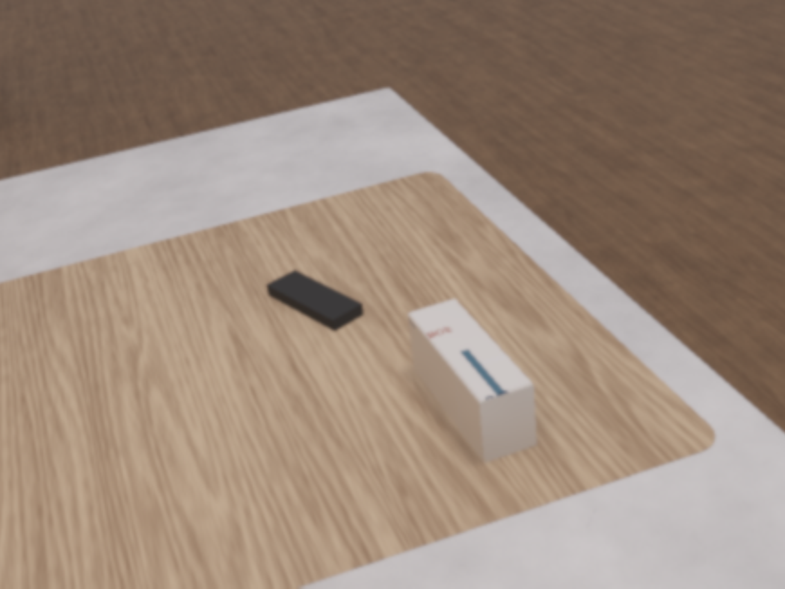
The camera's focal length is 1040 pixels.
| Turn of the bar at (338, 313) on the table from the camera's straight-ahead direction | 39° |
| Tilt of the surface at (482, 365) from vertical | 90° |
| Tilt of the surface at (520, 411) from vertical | 0° |
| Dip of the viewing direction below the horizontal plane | 31° |
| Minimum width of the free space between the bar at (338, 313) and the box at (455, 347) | 2.3 inches |
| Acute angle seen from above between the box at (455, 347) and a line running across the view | 68° |
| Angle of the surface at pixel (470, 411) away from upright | 0° |
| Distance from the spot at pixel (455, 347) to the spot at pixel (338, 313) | 4.1 inches |
